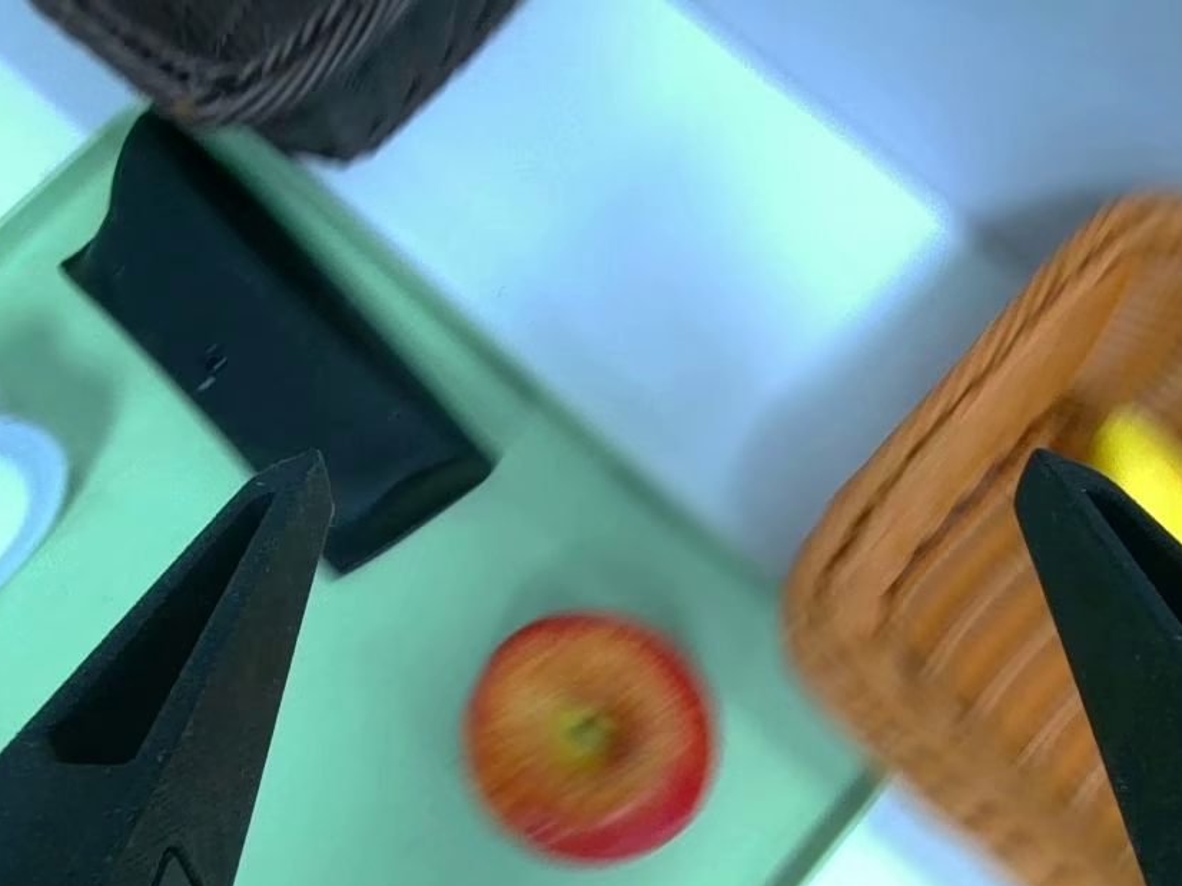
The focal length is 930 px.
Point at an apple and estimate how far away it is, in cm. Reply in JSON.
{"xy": [585, 727], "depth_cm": 26.4}
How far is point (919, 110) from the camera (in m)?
0.345
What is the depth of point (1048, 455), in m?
0.114
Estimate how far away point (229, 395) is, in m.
0.315
